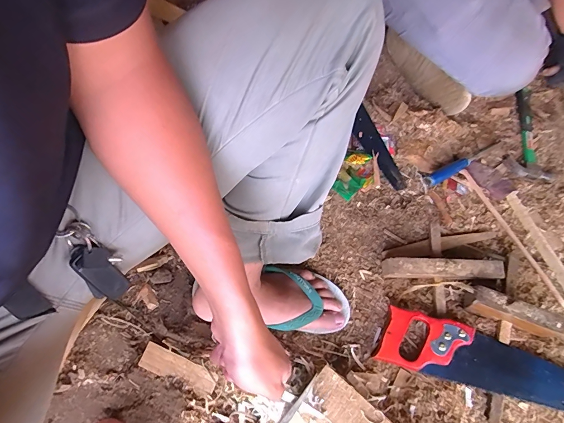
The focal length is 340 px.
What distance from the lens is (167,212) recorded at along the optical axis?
29.6 centimetres

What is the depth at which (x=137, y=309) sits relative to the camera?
0.577 metres

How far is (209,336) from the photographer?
0.558 meters

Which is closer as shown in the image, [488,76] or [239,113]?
[239,113]

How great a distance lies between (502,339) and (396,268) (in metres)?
0.192

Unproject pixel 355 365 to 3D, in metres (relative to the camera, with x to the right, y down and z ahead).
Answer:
(0.116, 0.244, 0.537)

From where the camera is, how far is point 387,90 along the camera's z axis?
811 millimetres

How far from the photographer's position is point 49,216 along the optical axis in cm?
25.2

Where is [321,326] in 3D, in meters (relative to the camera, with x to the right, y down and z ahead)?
(0.065, 0.187, 0.552)

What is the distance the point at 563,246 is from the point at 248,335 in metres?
0.616

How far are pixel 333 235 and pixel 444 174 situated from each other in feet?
0.827

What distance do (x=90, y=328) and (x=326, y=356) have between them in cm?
38.8

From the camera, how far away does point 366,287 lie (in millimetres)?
603

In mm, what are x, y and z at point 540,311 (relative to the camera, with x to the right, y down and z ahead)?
(389, 151, 509)

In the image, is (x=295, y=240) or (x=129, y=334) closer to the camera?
(x=295, y=240)

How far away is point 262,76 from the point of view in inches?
12.05

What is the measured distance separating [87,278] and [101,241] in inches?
1.53

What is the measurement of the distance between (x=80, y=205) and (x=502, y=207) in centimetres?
69.9

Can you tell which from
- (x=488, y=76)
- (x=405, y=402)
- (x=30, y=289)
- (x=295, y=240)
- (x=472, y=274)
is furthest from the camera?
(x=488, y=76)

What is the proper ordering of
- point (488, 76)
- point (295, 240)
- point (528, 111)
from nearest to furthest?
point (295, 240), point (488, 76), point (528, 111)

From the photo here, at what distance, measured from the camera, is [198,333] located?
0.559 meters

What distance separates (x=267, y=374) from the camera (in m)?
0.328

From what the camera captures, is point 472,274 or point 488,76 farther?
point 488,76
